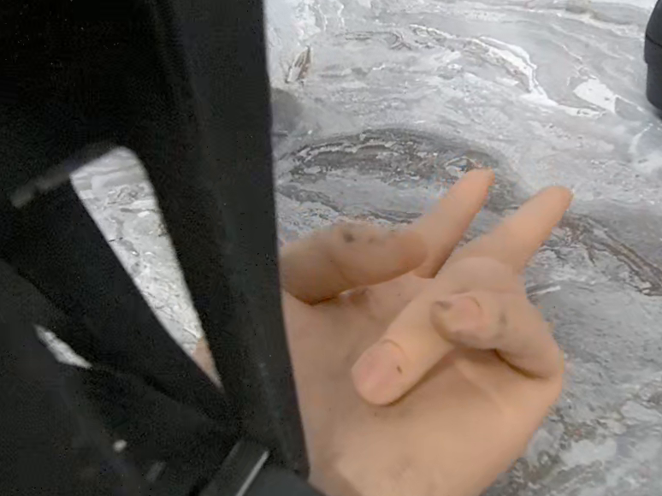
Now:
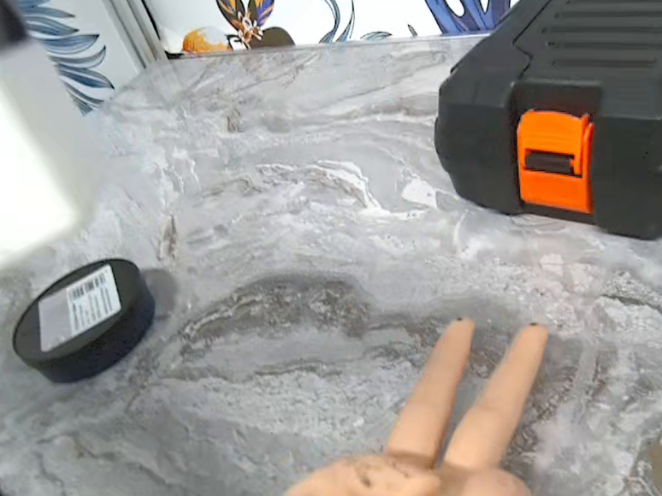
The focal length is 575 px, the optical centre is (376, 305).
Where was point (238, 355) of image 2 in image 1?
[354, 191]
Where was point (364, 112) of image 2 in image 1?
[544, 5]
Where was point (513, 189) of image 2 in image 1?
out of view
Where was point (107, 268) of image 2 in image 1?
hidden
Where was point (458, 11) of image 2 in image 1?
out of view
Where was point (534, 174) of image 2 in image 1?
out of view
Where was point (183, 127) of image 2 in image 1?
out of view
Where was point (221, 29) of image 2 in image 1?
out of view
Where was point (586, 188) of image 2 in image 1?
out of view
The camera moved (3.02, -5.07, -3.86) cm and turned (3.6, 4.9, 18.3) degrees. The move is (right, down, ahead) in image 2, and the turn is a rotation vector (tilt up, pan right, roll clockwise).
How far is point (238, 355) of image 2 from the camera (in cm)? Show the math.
Same point in image 1: (354, 191)
Lens distortion: small, but non-square pixels can throw off triangulation
Depth ≈ 31.7 cm
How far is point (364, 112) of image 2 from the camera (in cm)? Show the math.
Same point in image 1: (544, 5)
Lens distortion: small, but non-square pixels can throw off triangulation
Depth ≈ 48.1 cm
